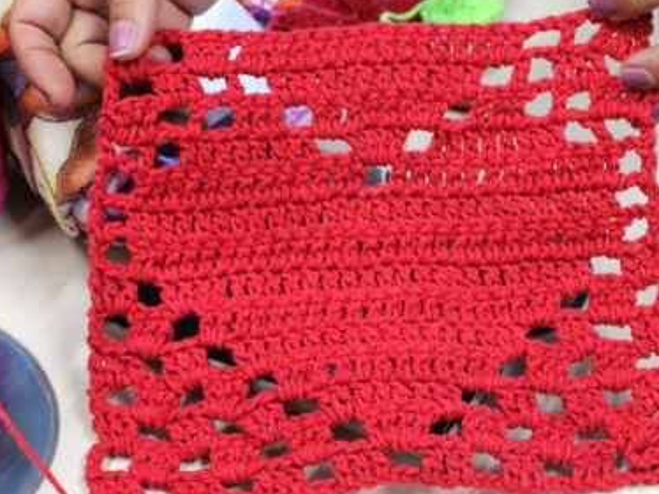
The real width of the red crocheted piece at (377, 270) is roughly 27 centimetres.
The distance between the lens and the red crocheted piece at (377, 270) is 77 centimetres.
